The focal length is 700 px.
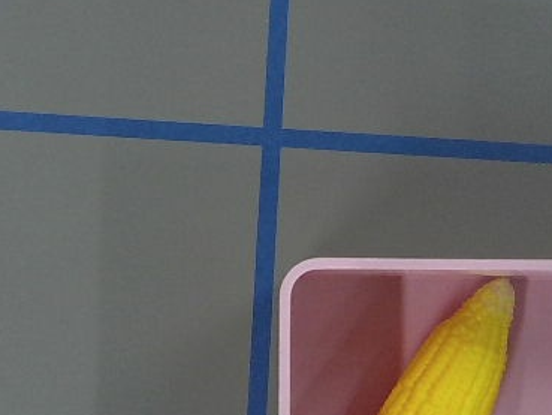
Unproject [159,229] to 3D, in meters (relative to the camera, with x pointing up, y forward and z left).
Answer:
(-0.012, 0.363, 0.061)

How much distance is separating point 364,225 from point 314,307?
51mm

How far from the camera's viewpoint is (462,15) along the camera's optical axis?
0.383 metres

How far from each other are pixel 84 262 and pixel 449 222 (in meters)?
0.194

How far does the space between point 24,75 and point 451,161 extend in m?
0.231

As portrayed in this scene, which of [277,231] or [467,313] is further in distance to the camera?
[277,231]

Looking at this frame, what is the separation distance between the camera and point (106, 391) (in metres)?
0.356

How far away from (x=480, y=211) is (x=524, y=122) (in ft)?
0.179

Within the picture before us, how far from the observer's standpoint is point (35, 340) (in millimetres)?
354

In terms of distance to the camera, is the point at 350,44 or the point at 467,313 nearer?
the point at 467,313

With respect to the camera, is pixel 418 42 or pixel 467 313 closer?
pixel 467 313

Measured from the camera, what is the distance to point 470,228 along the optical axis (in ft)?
1.236

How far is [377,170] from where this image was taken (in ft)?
1.229

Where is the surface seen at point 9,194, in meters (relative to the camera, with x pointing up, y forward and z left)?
(0.007, 0.357, 0.139)

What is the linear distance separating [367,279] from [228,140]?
0.104 metres

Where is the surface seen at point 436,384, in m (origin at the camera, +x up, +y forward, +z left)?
(-0.082, 0.328, -0.074)

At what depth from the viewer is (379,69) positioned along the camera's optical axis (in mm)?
378

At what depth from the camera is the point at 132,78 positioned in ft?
1.201

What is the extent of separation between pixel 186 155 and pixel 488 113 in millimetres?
164

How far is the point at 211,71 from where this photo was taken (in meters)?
0.370

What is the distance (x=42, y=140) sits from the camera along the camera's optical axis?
0.360 meters
